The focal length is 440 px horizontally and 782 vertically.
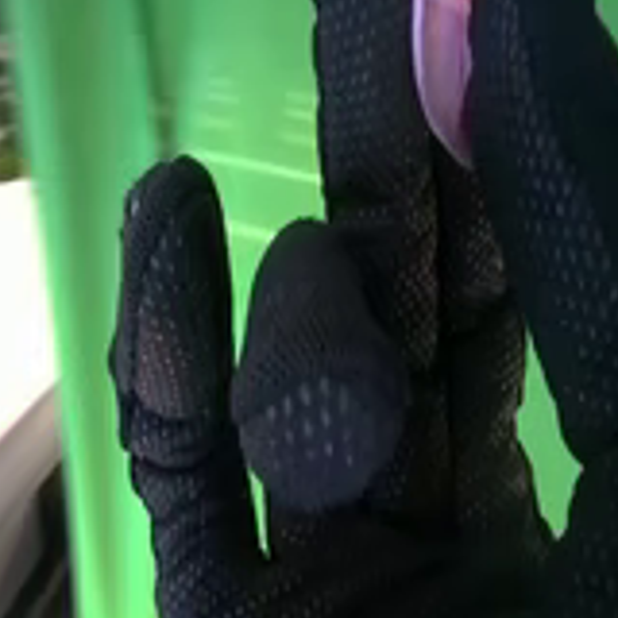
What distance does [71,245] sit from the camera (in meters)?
0.854

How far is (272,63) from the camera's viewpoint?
750mm

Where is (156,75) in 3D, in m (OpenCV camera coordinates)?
(-0.262, -0.226, 0.778)

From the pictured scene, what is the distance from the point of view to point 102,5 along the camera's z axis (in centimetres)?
76.0

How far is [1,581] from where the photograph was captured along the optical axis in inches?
122.06

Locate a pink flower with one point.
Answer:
(446,48)

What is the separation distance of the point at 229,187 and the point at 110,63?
0.759ft

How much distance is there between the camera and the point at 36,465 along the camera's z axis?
3.381 metres

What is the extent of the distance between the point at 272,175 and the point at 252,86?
0.295 feet

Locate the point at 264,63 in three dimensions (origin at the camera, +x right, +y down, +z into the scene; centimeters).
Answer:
(-7.4, -23.2, 75.2)

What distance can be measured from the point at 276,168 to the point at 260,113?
0.058 m

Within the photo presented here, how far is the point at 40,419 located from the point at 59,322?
302.1 cm

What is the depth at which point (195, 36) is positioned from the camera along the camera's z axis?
75.5cm

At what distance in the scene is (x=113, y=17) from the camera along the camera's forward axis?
0.762 metres

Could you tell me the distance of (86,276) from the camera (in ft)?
2.835
